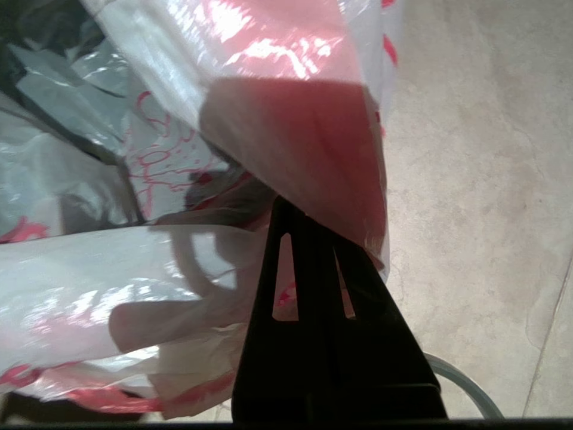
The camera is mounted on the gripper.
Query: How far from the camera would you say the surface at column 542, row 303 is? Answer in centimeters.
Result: Approximately 40.5 centimeters
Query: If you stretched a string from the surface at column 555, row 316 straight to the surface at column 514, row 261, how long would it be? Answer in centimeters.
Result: Approximately 7.2 centimeters
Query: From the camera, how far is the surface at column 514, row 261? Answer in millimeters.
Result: Approximately 405 millimeters
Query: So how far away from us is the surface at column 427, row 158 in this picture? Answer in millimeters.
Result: Approximately 405 millimeters
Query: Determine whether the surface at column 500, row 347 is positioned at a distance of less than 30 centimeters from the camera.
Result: No
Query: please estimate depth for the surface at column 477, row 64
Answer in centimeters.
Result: Approximately 40.8 centimeters
